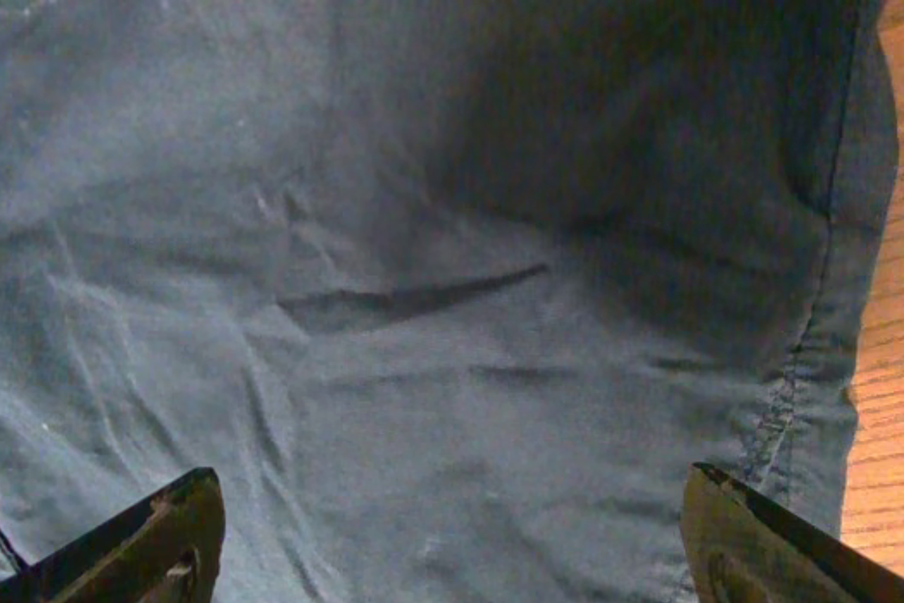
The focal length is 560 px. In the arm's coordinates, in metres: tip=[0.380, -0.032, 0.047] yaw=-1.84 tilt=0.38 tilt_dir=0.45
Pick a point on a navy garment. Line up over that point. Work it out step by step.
Navy garment: at (408, 257)
Where the gripper would land: (503, 407)
Offset right in the picture ≈ -0.026 m
Offset up in the picture ≈ 0.039 m
Picture right, in the arm's axes = (cos(yaw), sin(yaw)) = (cos(-1.84), sin(-1.84)) = (-0.266, -0.964)
Picture up, in the arm's axes = (-sin(yaw), cos(yaw)) = (0.964, -0.266)
Move = offset right × picture right + offset up × picture up = -0.026 × (-0.266, -0.964) + 0.039 × (0.964, -0.266) = (0.045, 0.015) m
New position = tip + move = (0.380, -0.032) + (0.045, 0.015) = (0.425, -0.017) m
Length of the move = √(0.045² + 0.015²) = 0.047 m
Lined up before moving (within 0.02 m)? 0.047 ≥ 0.02, so no
